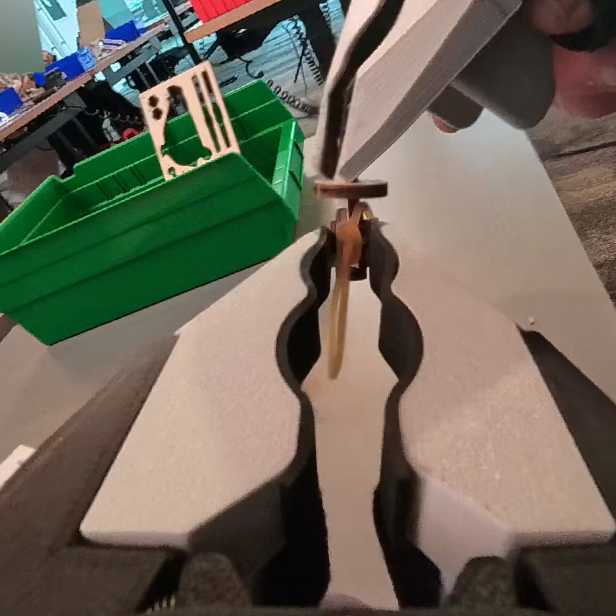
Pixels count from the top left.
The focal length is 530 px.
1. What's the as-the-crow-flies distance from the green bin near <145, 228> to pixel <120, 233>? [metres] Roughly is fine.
It comes to 0.02 metres.
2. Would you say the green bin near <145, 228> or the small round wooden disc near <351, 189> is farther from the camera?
The green bin is farther.
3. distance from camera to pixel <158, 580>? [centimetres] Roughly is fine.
6 centimetres, roughly.
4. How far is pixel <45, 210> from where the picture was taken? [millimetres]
Its depth is about 610 millimetres.
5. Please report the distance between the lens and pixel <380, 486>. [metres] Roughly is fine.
0.25 metres.
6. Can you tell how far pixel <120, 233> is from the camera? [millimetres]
443 millimetres or so.
